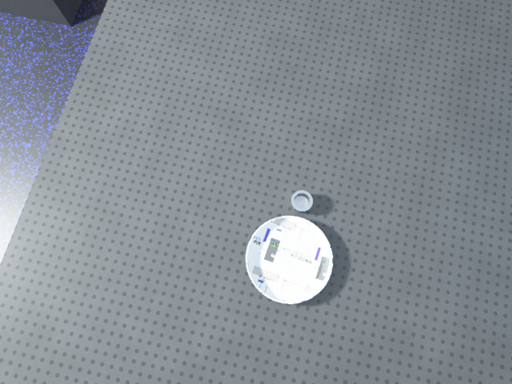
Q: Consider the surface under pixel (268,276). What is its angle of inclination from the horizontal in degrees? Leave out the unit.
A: 0
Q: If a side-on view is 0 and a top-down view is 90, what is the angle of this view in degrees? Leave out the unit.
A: 74
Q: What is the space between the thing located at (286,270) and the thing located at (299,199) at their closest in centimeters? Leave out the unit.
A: 1
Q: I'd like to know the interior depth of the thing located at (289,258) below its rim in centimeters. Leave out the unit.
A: 1
